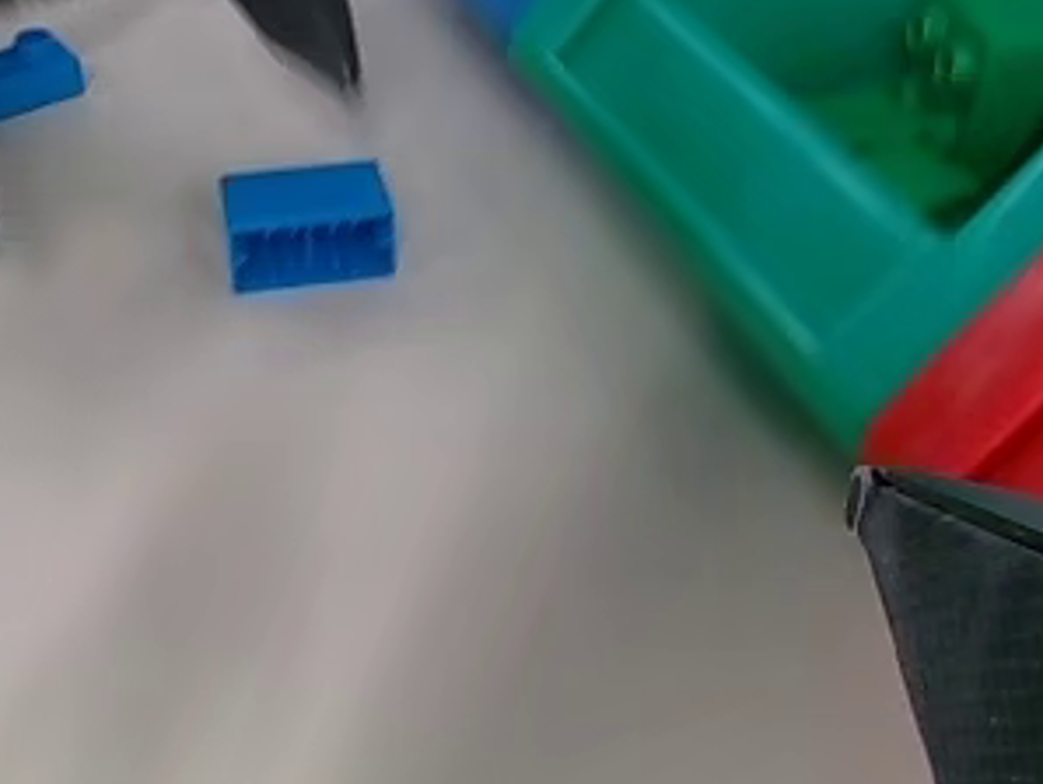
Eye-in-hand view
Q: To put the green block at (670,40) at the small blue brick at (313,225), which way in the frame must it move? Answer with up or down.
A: down
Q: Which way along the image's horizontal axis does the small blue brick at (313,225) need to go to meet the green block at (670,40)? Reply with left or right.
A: right
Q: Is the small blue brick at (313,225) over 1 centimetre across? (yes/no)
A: yes
